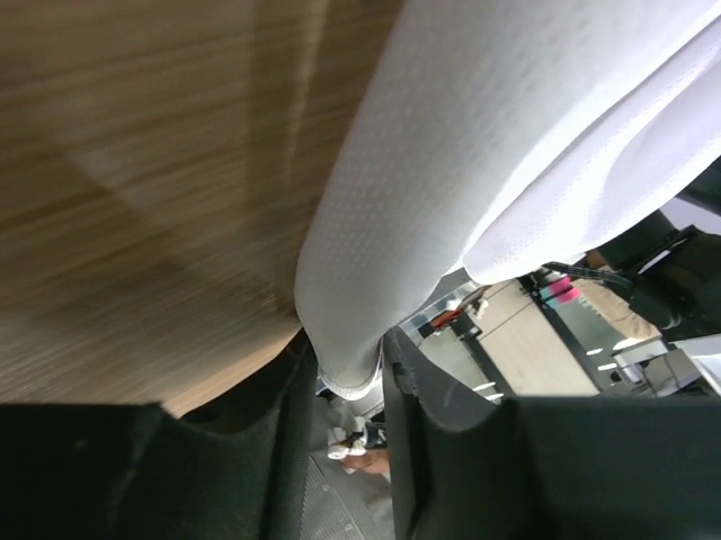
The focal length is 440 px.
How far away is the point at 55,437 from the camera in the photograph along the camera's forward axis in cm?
3.2

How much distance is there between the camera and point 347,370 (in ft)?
0.447

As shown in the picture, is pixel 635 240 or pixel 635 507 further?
pixel 635 240

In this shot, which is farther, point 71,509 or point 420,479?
point 420,479

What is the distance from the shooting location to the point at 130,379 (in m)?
0.086

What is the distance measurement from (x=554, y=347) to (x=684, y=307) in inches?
110.24

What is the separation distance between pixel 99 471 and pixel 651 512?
3.8cm

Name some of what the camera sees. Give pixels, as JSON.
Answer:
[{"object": "white cloth", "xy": [372, 281]}]

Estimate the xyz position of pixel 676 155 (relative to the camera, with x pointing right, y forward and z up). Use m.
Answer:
(0.108, 0.150, 0.040)

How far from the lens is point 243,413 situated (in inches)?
2.81

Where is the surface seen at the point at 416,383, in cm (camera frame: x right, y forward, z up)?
(1.1, 9.1, -2.3)

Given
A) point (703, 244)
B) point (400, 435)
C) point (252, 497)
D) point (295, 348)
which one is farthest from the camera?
point (703, 244)

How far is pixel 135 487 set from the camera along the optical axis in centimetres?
3.2

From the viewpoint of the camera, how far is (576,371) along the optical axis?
285.5cm

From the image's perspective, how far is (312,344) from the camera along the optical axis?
0.422ft

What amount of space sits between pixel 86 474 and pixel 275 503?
43mm

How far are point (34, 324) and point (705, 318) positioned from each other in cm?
42.6

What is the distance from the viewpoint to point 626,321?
0.392m
